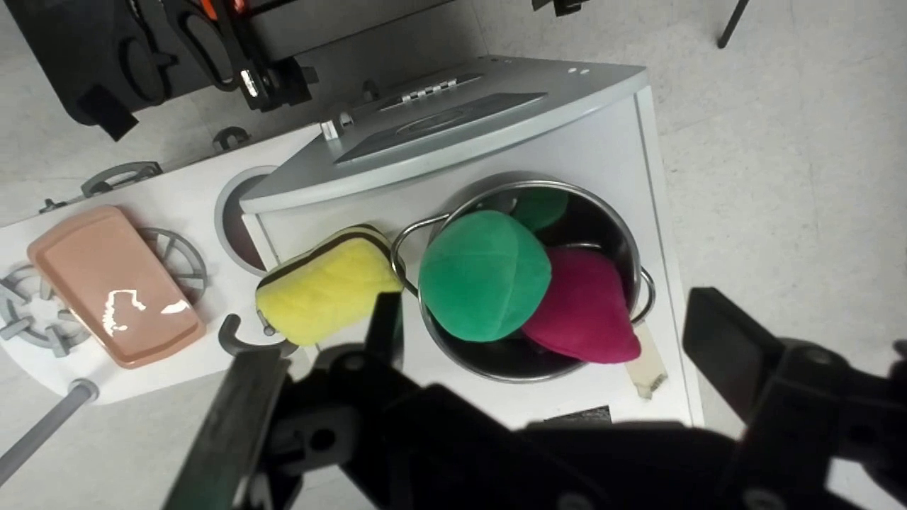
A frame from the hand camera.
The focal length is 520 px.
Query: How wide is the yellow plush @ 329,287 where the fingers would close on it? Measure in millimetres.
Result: about 49 millimetres
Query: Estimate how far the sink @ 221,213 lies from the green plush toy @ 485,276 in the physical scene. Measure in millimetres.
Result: about 570 millimetres
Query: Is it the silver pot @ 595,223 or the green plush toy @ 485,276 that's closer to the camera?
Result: the green plush toy
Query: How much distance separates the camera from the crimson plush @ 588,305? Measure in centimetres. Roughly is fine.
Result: about 27 centimetres
